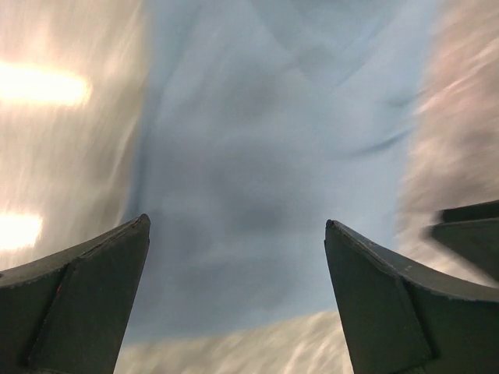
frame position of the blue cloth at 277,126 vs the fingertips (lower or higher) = Higher.
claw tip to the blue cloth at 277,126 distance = 11.1 cm.
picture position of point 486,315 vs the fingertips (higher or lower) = Lower.
